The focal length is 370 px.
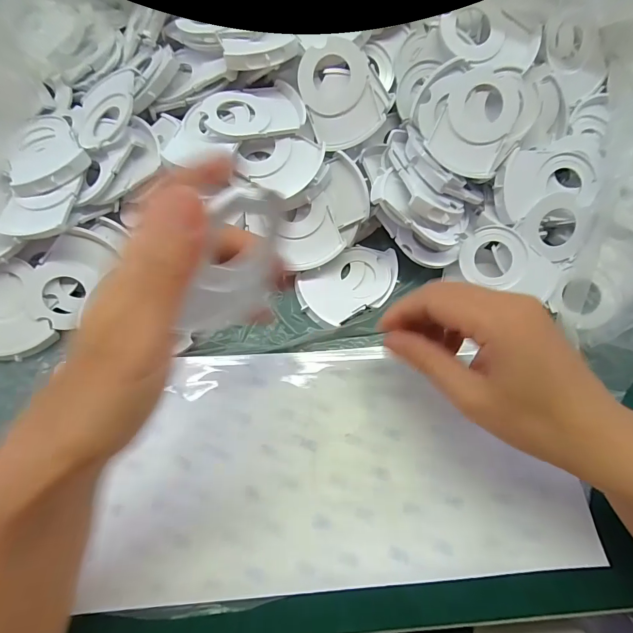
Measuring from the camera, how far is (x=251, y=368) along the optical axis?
278 millimetres

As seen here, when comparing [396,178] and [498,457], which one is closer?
[498,457]

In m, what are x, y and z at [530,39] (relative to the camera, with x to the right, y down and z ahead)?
(0.175, -0.226, 0.301)

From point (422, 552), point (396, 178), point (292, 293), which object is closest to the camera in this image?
point (422, 552)

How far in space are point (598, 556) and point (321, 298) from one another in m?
0.246

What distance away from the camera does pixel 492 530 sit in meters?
0.233

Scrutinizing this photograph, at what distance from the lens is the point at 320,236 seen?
11.91 inches

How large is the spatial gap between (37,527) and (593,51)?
19.67 inches

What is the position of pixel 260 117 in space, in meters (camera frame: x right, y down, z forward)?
(-0.044, -0.158, 0.293)

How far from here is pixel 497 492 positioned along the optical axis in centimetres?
24.1

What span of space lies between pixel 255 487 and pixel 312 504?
0.130ft

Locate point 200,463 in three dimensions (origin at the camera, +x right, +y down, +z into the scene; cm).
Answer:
(-7.9, 10.1, 25.3)

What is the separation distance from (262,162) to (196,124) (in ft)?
0.204

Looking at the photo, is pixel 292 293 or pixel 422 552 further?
pixel 292 293

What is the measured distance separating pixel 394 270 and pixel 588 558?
0.755 ft

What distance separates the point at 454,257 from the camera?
29.9 centimetres

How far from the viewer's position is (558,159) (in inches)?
11.74

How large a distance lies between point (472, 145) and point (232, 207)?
0.767 feet

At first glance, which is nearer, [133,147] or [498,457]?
[498,457]

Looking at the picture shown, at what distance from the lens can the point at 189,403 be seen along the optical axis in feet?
0.864

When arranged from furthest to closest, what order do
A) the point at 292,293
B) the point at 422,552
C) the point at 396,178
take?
the point at 292,293
the point at 396,178
the point at 422,552

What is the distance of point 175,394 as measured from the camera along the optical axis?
264mm

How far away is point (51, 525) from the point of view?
0.478 ft
